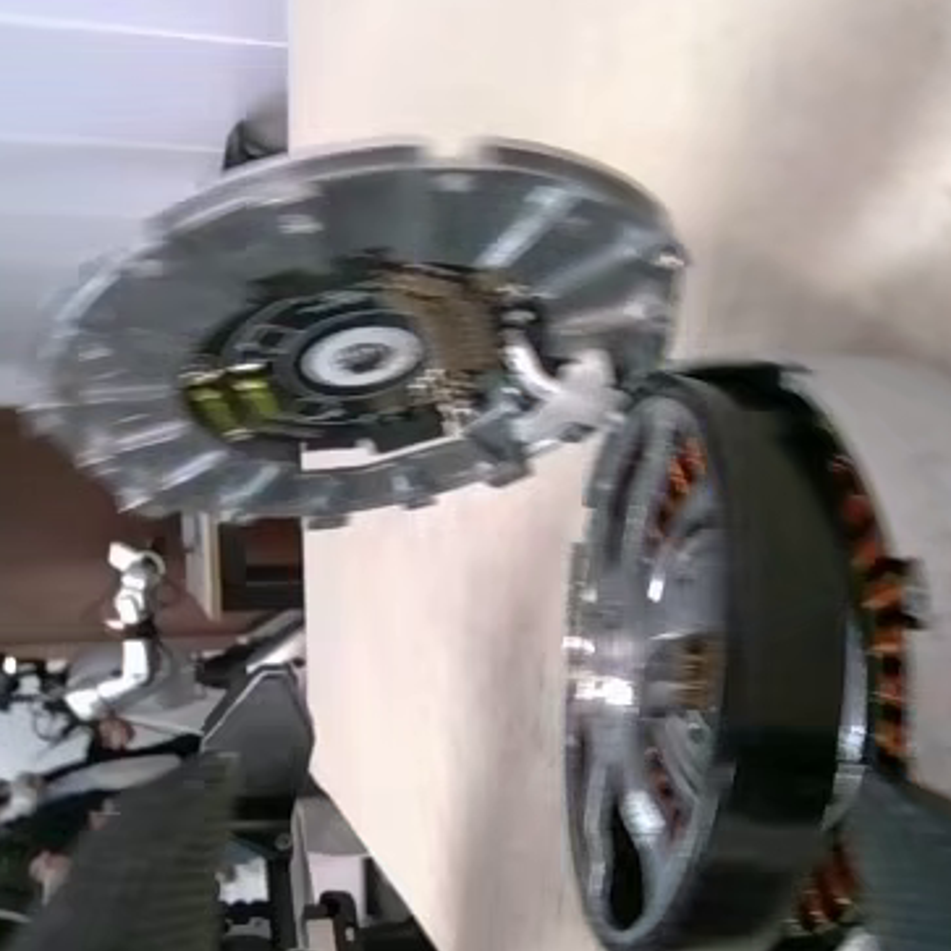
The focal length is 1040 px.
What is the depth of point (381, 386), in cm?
16.4
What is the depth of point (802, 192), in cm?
16.2
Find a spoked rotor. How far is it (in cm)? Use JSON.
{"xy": [446, 318], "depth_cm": 14.9}
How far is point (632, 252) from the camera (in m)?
0.139
